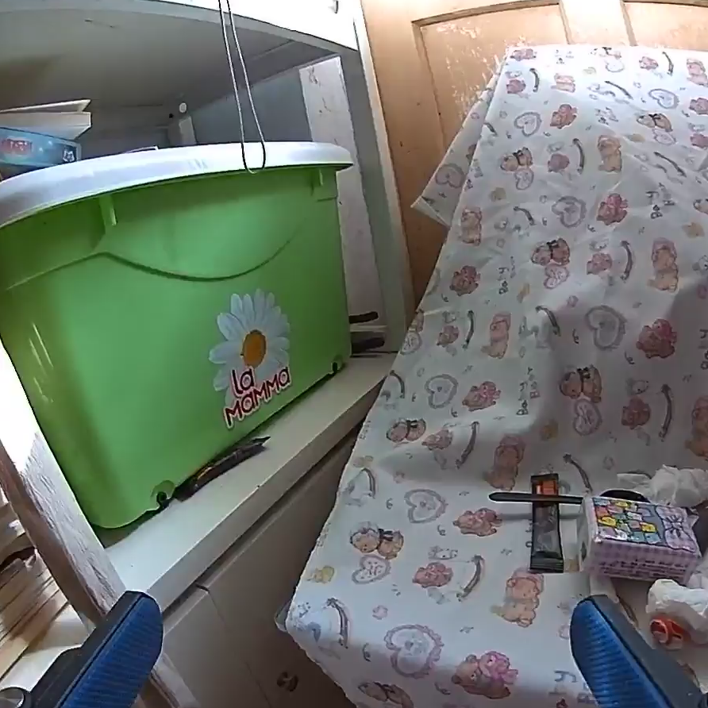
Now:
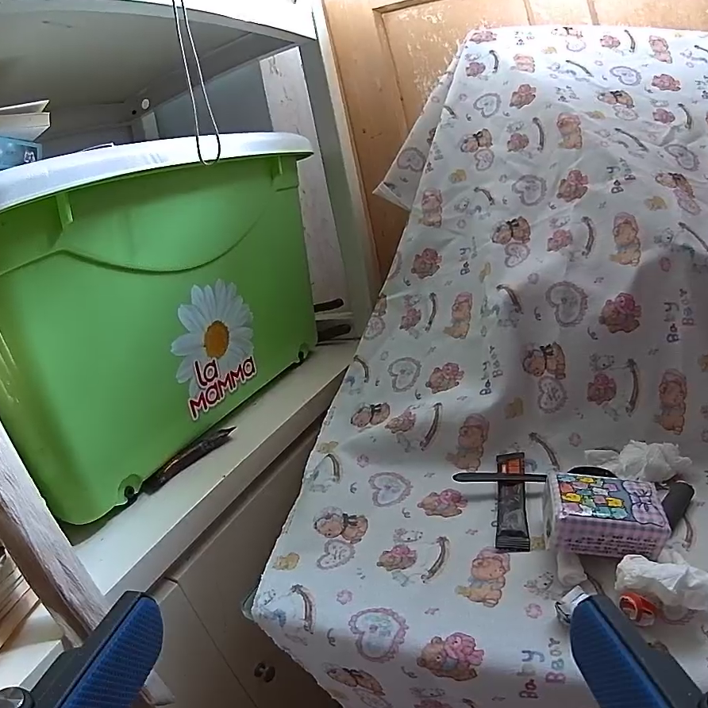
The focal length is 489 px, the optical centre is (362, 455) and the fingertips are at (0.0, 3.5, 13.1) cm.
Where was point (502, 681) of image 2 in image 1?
[534, 700]
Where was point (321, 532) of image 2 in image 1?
[357, 547]
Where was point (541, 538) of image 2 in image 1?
[575, 560]
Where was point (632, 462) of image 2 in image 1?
[663, 487]
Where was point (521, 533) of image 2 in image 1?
[554, 555]
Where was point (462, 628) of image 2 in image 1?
[496, 647]
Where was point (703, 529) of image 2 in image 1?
out of view
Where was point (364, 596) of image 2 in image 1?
[400, 612]
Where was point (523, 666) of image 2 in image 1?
[555, 686]
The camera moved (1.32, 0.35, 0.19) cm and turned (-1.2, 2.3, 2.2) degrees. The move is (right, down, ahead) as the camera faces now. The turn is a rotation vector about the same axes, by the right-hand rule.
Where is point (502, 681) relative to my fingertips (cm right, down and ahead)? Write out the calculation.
Match in image 1: (534, 700)
Lens distortion: too large to triangulate
Estimated depth ≈ 22.0 cm
Right of the camera ≈ 7.1 cm
Down from the camera ≈ 11.4 cm
Offset = (right, down, depth) - fingertips = (7.1, 11.4, 22.0) - (0.0, 3.5, 13.1) = (7.1, 7.9, 8.9) cm
Is that point where the fingertips would close? no
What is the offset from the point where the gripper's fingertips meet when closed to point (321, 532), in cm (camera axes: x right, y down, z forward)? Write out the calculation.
Match in image 1: (357, 547)
Lens distortion: small
Corrected for the turn = (357, 547) rotated by (1.2, -2.3, -2.2) degrees = (341, 537)
Disparity in x = 341 - 321 = 20 px
Pixels from centre = 341 - 362 = -21 px
Depth = (focal length * move right - pixels from centre * move ahead) / disparity = (489 * 1.32 - (-21) * 0.19) / 20 = (645.48 - (-3.99)) / 20 = 649.47 / 20 = 32.5 cm
Right of the camera = (x - centre x) * depth / focal length = (321 - 362) * 32.5 / 489 = -2.7 cm
Down from the camera = (y - centre y) * depth / focal length = (532 - 455) * 32.5 / 489 = 5.1 cm
Offset = (right, down, depth) - fingertips = (-2.7, 5.1, 32.5) - (0.0, 3.5, 13.1) = (-2.7, 1.6, 19.4) cm
Is that point where the fingertips would close? no
